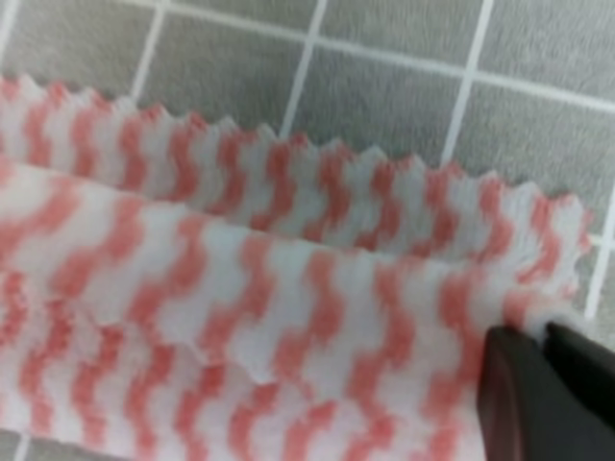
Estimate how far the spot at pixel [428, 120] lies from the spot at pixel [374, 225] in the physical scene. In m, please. 0.033 m.
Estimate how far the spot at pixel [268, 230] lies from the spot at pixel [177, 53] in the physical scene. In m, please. 0.059 m.
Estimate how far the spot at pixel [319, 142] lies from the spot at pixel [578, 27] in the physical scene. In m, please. 0.079 m.
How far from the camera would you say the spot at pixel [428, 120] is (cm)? 16.6 cm.
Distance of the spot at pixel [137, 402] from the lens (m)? 0.157 m.
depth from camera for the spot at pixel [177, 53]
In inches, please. 6.8 in.
